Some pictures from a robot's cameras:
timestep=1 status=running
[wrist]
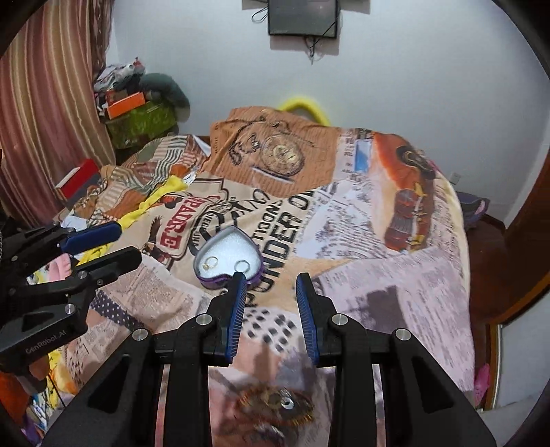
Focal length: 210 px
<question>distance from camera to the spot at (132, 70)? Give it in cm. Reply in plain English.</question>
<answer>Somewhere near 97.7cm.</answer>
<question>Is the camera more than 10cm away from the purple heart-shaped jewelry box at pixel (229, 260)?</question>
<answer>yes</answer>
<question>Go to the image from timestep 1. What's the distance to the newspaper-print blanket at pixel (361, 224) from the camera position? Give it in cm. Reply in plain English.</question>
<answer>Around 37.6cm.</answer>
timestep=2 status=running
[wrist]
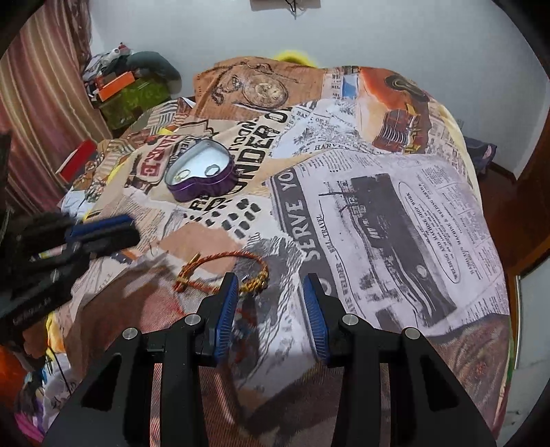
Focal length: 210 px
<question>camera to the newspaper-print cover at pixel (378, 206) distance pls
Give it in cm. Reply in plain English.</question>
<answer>19.6cm.</answer>
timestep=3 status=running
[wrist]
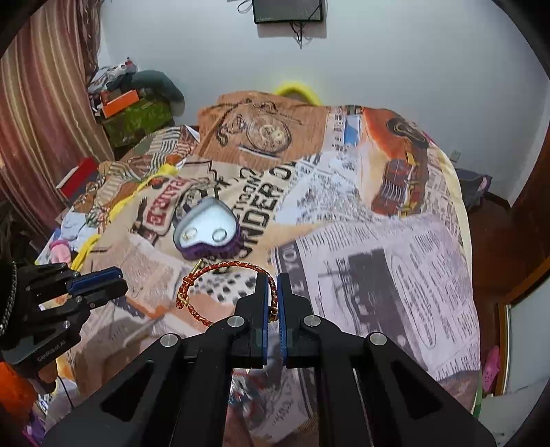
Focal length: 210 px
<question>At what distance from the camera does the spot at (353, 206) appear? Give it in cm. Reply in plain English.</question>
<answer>31.5cm, roughly.</answer>
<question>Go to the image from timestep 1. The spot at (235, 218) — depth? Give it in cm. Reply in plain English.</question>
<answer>The depth is 38.7cm.</answer>
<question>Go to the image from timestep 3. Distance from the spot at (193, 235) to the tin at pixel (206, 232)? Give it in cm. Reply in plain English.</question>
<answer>Roughly 2.3cm.</answer>
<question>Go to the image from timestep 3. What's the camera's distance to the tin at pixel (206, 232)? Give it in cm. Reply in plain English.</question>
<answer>30.0cm or so.</answer>
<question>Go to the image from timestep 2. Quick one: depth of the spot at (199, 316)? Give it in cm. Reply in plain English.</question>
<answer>That's 7.8cm.</answer>
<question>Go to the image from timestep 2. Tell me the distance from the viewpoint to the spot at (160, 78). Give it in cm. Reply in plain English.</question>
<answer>Depth: 121.4cm.</answer>
